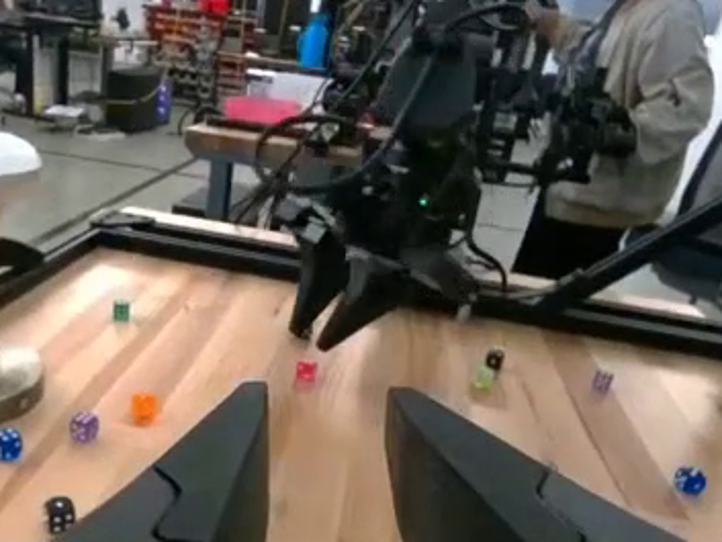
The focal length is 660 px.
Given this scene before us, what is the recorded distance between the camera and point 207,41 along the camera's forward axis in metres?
4.27

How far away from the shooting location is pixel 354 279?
49.5cm

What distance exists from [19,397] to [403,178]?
30.3 centimetres

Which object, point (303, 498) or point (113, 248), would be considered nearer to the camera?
point (303, 498)

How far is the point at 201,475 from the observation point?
0.07 metres

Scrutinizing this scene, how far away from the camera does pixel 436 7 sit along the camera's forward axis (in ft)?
1.67

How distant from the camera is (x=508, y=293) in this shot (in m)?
0.71

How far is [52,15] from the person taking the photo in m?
4.20

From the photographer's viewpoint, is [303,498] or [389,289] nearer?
[303,498]

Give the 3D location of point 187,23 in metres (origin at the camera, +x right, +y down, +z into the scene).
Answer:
(-1.137, -1.608, 4.275)

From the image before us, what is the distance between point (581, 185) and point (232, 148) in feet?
3.12

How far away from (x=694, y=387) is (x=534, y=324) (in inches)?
5.87

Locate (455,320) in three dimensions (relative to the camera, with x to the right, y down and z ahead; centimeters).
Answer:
(8.8, 4.8, 65.7)

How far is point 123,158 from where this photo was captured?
12.431ft

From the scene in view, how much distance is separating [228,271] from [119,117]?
160.60 inches

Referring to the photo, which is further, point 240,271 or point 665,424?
point 240,271

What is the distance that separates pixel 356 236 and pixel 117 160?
11.662 feet

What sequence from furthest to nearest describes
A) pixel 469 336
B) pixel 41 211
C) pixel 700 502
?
1. pixel 41 211
2. pixel 469 336
3. pixel 700 502

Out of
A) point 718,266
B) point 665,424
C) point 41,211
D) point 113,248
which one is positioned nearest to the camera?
point 665,424

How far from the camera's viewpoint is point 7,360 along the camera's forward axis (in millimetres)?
416

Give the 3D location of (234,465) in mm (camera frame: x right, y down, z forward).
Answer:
(-15, 22, 74)

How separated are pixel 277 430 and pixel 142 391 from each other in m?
0.10

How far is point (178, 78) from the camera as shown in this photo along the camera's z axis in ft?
14.21
